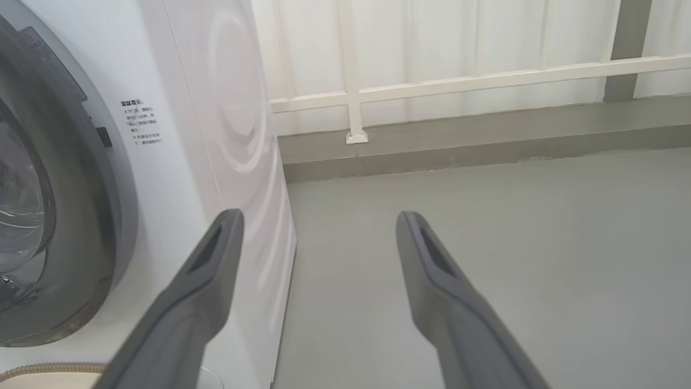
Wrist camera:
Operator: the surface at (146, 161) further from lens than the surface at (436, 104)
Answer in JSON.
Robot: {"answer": false}
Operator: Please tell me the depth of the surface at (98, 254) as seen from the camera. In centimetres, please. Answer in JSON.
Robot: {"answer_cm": 37.4}
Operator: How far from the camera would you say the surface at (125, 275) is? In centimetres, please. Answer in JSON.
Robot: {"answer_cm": 44.8}
